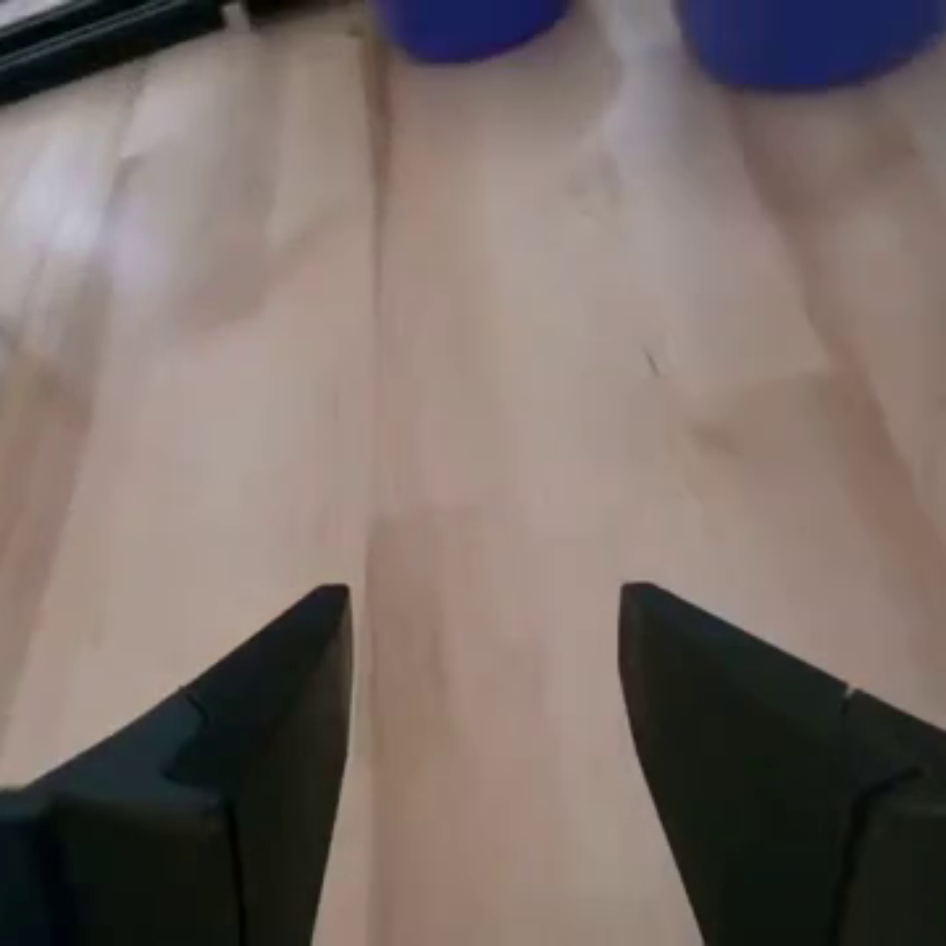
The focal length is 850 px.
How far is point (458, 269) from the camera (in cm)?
30.9
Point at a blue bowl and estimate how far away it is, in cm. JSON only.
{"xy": [771, 43], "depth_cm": 29.5}
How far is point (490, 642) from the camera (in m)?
0.219
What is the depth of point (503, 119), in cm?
35.8
